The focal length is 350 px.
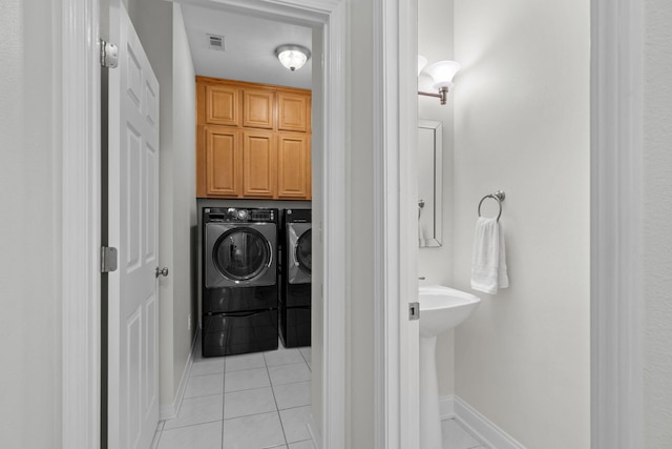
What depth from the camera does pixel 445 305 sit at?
5.84 ft

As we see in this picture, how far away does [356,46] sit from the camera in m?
1.33

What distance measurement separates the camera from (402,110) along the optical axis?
1090 mm

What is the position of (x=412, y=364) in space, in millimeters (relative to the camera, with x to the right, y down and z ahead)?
(240, 441, 1089)

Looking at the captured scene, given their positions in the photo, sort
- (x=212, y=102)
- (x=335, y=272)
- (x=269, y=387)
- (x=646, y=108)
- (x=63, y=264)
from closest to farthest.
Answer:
(x=646, y=108) → (x=63, y=264) → (x=335, y=272) → (x=269, y=387) → (x=212, y=102)

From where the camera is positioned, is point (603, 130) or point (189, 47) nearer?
point (603, 130)

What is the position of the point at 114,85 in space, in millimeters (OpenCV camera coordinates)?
(-789, -495, 1231)

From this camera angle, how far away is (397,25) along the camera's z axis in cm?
108

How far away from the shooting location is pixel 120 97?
1.25 m

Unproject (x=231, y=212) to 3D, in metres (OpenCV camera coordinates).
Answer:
(-0.95, -0.10, 3.12)

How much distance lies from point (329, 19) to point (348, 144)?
0.50m

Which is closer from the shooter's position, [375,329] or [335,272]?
[375,329]

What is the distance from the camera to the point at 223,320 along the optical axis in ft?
10.2

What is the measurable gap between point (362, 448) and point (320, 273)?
0.76 metres

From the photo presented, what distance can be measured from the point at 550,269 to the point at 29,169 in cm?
195

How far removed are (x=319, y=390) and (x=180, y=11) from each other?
2.66 meters

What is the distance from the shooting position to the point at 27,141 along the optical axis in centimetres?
88

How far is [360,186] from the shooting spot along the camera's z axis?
4.21 ft

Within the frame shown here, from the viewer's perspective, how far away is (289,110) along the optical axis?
387cm

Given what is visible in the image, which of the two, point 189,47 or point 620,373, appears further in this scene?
point 189,47

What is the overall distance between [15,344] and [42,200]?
383 millimetres

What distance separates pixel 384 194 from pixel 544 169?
39.3 inches

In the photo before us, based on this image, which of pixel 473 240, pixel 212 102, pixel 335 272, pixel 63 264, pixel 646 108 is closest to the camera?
pixel 646 108
